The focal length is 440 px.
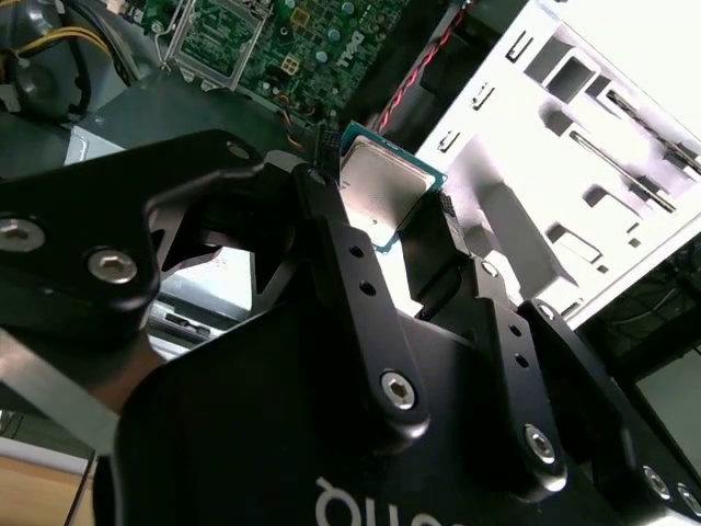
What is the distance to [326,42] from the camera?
30.8cm

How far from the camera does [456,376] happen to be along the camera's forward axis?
0.088m

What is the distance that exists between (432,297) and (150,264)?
8.8cm

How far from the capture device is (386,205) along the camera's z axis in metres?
0.155

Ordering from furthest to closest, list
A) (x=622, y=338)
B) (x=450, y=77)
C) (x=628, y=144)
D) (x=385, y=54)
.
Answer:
(x=622, y=338), (x=628, y=144), (x=385, y=54), (x=450, y=77)

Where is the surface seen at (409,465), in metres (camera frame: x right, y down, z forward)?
(0.009, 0.031, 0.066)

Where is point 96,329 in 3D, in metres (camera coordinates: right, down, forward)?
(-0.036, 0.010, 0.063)

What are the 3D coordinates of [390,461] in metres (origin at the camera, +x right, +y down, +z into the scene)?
(0.006, 0.030, 0.065)

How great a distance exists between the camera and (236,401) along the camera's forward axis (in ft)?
0.204

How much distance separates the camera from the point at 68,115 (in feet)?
1.120

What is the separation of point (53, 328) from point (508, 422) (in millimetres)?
74

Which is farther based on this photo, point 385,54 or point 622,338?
point 622,338

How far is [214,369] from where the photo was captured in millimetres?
64

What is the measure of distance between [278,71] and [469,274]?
25.6cm

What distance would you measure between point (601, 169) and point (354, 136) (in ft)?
1.087

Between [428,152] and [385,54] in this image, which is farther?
[385,54]

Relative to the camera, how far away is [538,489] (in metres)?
0.069

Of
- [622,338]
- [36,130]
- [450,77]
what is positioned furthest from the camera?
[622,338]

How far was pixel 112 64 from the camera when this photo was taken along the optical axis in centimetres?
32.2

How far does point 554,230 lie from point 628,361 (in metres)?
1.415

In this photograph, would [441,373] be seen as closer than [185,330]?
Yes

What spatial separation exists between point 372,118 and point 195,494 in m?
0.234

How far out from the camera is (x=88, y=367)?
63 mm
